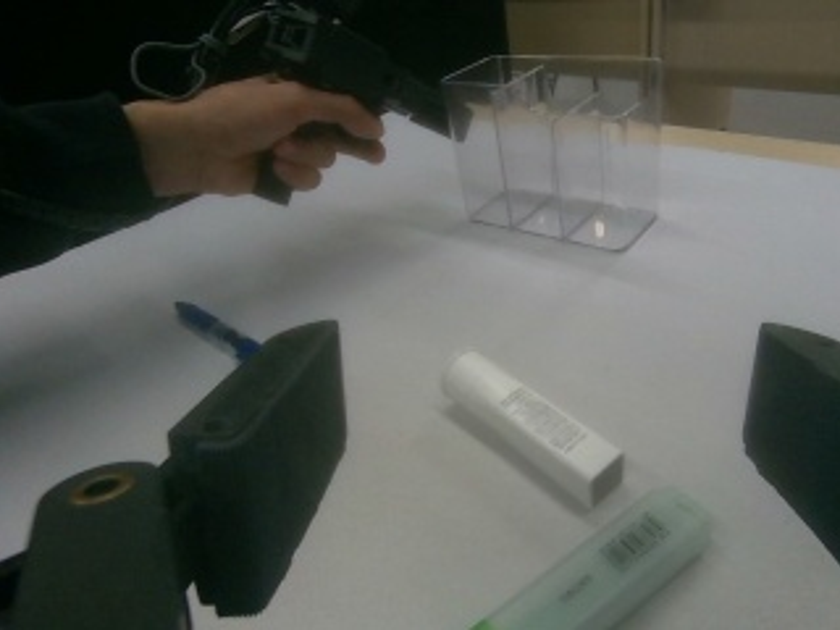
The white tube at 534,426 width, in millimetres? Roughly is fine. Answer in a sentence.
=> The width across the white tube at 534,426 works out to 23 mm.
Give the depth of the green highlighter at 607,565 relative to the camera. In millimetres, please. Roughly is fine. Answer in a sentence.
=> Seen from the camera, the green highlighter at 607,565 lies at a depth of 179 mm.
From where this photo was taken, how far away is the white tube at 534,426, in millimetres? Roughly is fine. Answer in a sentence.
=> From the viewpoint of this photo, the white tube at 534,426 is 225 mm away.
